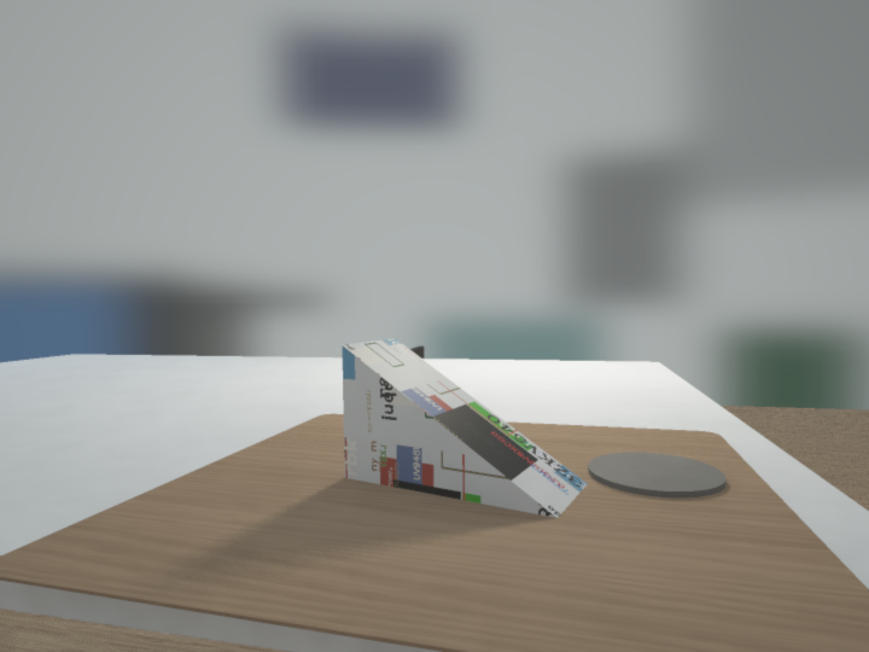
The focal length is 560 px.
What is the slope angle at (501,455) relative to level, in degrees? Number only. 31
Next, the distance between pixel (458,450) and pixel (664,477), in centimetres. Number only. 14.4
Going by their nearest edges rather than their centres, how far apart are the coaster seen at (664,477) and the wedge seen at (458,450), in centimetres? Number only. 0.9
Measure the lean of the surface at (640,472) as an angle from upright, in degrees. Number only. 90
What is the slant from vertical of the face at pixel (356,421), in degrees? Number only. 0
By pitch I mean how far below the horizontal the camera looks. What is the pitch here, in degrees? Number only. 3
